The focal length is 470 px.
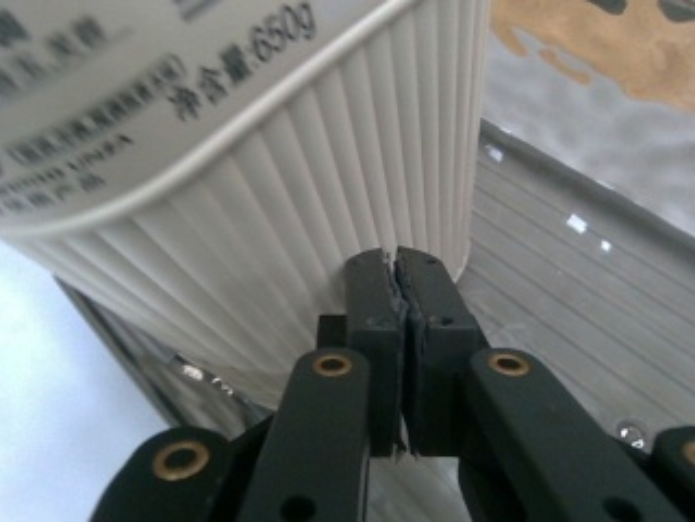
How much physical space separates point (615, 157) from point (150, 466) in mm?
173

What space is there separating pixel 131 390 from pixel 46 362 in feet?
0.131

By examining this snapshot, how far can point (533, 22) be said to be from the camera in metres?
0.152

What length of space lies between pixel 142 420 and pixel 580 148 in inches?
7.37

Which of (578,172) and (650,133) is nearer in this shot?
(650,133)

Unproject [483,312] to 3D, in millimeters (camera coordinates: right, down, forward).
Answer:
(47, 18, 164)

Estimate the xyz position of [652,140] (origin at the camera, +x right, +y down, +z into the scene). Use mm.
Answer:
(98, -39, 151)

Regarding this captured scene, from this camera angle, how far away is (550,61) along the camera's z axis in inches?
6.24

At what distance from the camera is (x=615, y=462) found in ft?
0.172

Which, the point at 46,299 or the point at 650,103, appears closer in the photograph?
the point at 650,103

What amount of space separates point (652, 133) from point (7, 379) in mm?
246

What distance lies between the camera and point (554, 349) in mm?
155

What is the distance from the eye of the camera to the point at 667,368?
0.148 m

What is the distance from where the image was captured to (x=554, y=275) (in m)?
0.166

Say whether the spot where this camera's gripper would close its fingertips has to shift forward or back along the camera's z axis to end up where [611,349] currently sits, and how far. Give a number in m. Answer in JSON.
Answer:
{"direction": "forward", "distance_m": 0.040}

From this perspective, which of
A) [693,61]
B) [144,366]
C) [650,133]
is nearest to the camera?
[693,61]

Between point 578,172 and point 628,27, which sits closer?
point 628,27

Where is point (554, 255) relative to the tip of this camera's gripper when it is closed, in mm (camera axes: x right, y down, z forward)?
(65, -8, 57)

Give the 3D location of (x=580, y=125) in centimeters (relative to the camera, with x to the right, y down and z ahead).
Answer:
(8.3, -4.8, 16.7)

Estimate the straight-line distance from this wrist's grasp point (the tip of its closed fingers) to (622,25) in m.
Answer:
0.102

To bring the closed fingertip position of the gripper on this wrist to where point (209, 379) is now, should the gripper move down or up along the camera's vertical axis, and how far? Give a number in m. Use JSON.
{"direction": "down", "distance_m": 0.036}

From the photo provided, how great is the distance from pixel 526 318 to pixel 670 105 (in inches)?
3.05

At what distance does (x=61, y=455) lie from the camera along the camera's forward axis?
0.165 m

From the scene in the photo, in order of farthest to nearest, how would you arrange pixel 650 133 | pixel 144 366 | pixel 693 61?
pixel 144 366 > pixel 650 133 > pixel 693 61

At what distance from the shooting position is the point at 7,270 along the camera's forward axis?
0.672 feet

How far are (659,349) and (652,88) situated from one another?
8.1cm

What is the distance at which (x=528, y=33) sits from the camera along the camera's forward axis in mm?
157
